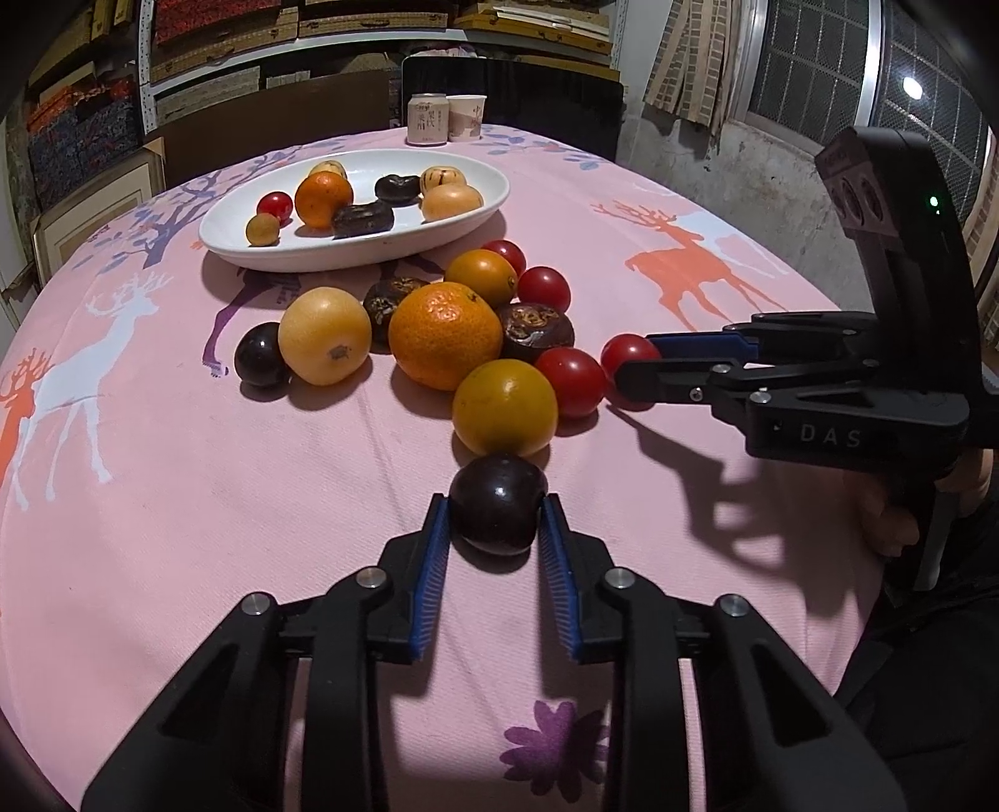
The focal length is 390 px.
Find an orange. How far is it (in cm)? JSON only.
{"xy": [445, 331], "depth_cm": 13.9}
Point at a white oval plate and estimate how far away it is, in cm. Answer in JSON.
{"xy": [300, 252], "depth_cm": 17.6}
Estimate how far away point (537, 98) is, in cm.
112.2
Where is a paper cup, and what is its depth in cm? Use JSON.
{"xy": [466, 108], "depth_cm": 47.3}
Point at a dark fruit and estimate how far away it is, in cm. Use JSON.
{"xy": [494, 497], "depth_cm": 10.9}
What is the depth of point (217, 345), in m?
0.174
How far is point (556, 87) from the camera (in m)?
1.109
